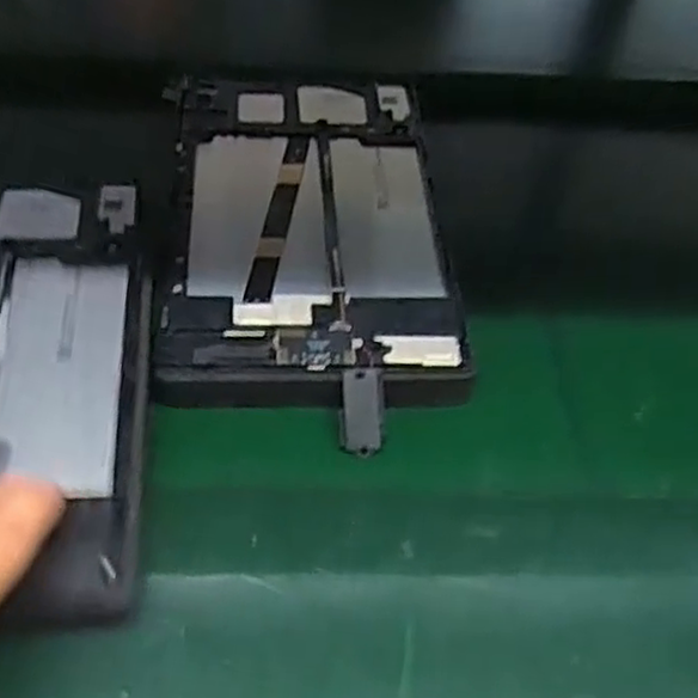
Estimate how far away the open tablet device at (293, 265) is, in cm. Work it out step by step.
Edge pixels: (355, 83), (355, 455)
True size: about 20.3 cm
Size in pixels = 455 - 83 = 372 px
Focal length: about 860 px
Distance from the camera = focal length * true size / size in pixels = 860 * 20.3 / 372 = 46.9 cm
